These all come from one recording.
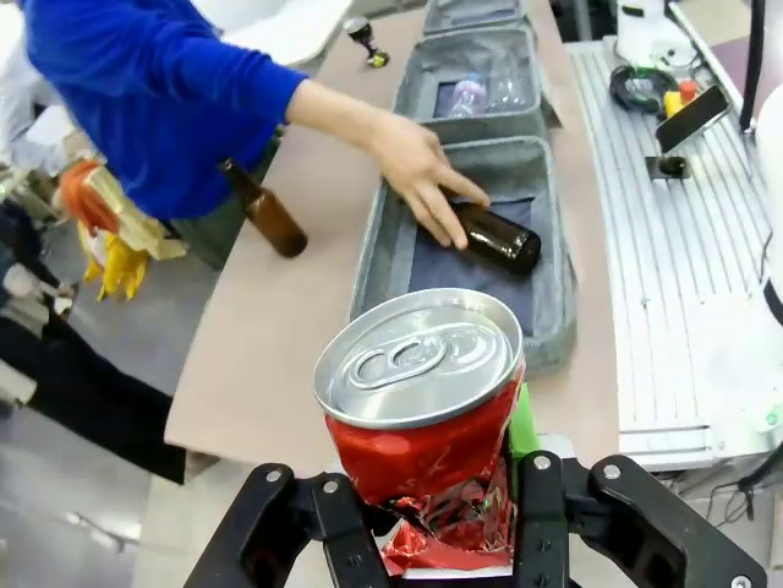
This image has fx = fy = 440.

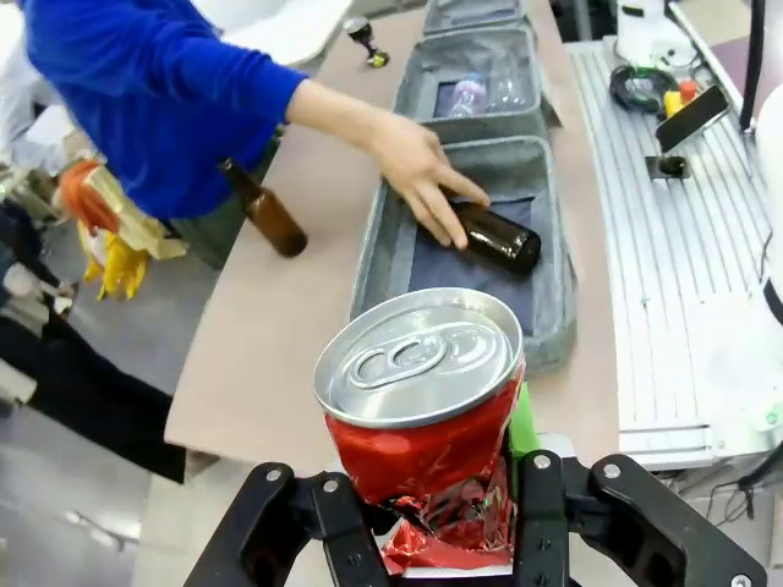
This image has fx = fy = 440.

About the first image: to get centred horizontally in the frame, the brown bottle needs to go right.
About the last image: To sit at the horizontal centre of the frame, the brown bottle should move right.
